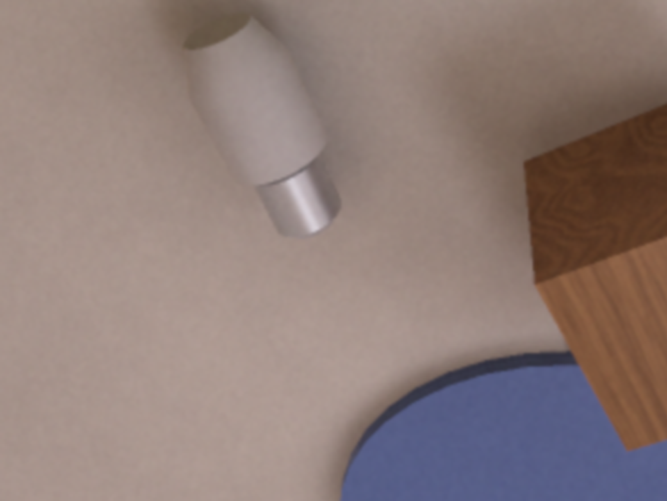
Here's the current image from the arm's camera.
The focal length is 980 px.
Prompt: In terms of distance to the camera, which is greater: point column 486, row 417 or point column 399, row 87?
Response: Point column 486, row 417.

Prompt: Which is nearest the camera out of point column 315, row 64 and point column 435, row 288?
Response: Point column 315, row 64.

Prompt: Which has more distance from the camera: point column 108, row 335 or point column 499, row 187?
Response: Point column 108, row 335.

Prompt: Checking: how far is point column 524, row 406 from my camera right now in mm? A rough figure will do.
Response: 192 millimeters.

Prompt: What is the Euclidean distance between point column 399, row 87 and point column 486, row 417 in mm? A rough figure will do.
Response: 73 millimeters.

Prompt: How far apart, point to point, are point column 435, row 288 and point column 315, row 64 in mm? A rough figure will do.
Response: 49 millimeters.

